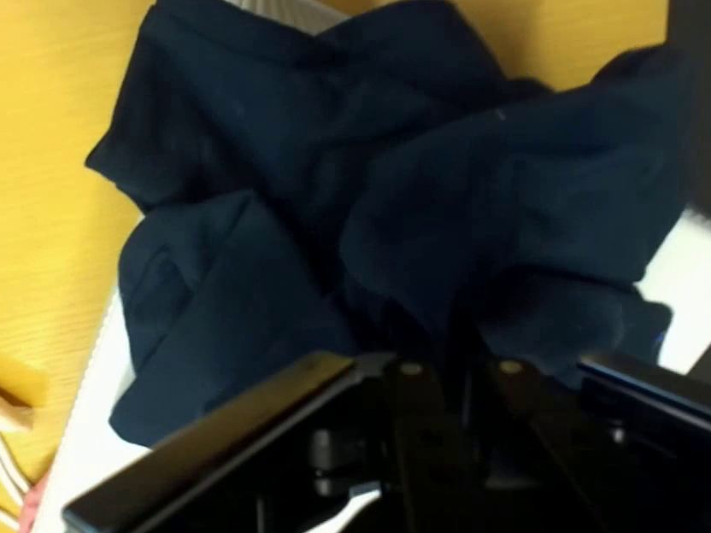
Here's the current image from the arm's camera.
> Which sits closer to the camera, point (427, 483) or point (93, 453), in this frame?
point (427, 483)
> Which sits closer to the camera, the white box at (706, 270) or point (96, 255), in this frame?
the white box at (706, 270)
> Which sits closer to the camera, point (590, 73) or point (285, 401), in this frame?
point (285, 401)
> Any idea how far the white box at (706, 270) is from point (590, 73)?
approx. 16.6 centimeters
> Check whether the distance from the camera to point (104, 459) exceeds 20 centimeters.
yep
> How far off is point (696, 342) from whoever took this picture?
approx. 31.0 centimeters
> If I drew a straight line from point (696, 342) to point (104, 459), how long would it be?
approx. 29.1 centimeters
